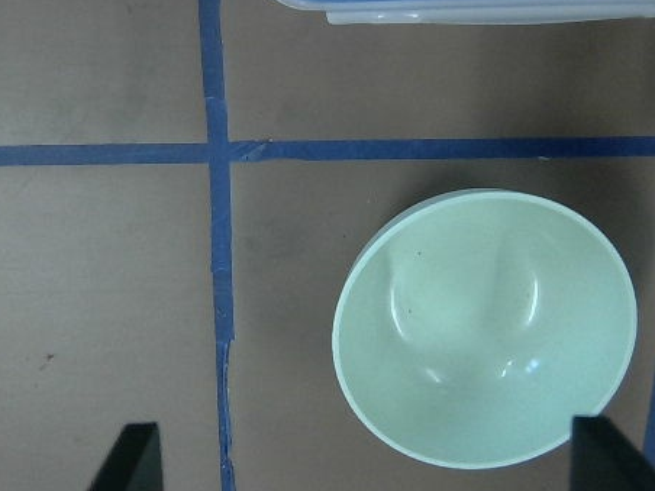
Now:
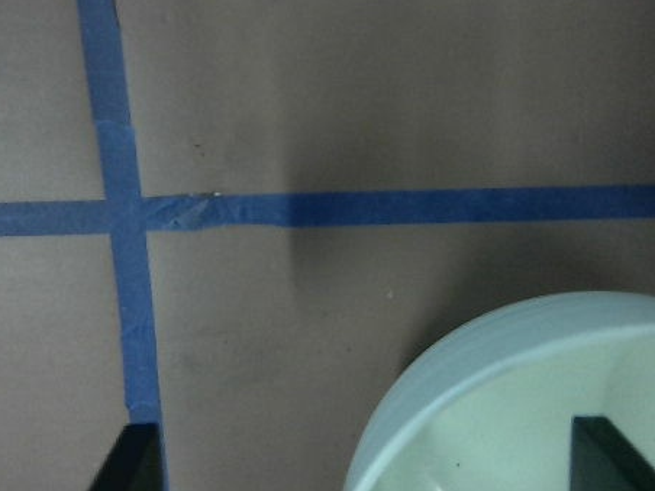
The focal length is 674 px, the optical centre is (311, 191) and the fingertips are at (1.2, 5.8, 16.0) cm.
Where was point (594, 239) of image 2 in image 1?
[485, 170]
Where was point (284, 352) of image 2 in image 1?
[306, 238]
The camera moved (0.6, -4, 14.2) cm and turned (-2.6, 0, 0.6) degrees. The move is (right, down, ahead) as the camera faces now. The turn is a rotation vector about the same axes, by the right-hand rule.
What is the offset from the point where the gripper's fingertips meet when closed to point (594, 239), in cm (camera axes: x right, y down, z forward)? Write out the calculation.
Match in image 1: (485, 170)
Lens distortion: small
Corrected for the turn = (485, 170) rotated by (2.6, 0, -0.6) degrees = (485, 137)
Shift in x = 485 - 594 = -109 px
Pixels from centre = 485 - 311 = 174 px
Depth = (focal length * move right - pixels from centre * move ahead) / shift = (674 * 0.6 - 174 * 14.2) / (-109) = (404.4 - 2470.8) / (-109) = -2066.4 / (-109) = 19.0 cm
Right of the camera = (x - centre x) * depth / focal length = (594 - 311) * 19.0 / 674 = 8.0 cm
Down from the camera = (y - centre y) * depth / focal length = (239 - 191) * 19.0 / 674 = 1.4 cm
Offset = (right, down, depth) - fingertips = (8.0, 1.4, 19.0) - (1.2, 5.8, 16.0) = (6.8, -4.4, 3.0) cm
Would the fingertips close on that exact spot? no
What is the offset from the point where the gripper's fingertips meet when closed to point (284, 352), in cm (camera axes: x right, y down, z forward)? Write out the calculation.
Match in image 1: (306, 238)
Lens distortion: small
Corrected for the turn = (306, 238) rotated by (2.6, 0, -0.6) degrees = (306, 207)
Shift in y = 207 - 352 = -145 px
Pixels from centre = 207 - 191 = 16 px
Depth = (focal length * move down - pixels from centre * move ahead) / shift = (674 * (-4) - 16 * 14.2) / (-145) = (-2696 - 227.2) / (-145) = -2923.2 / (-145) = 20.2 cm
Right of the camera = (x - centre x) * depth / focal length = (284 - 311) * 20.2 / 674 = -0.8 cm
Down from the camera = (y - centre y) * depth / focal length = (352 - 191) * 20.2 / 674 = 4.8 cm
Offset = (right, down, depth) - fingertips = (-0.8, 4.8, 20.2) - (1.2, 5.8, 16.0) = (-2.0, -1.0, 4.2) cm
Would the fingertips close on that exact spot? no
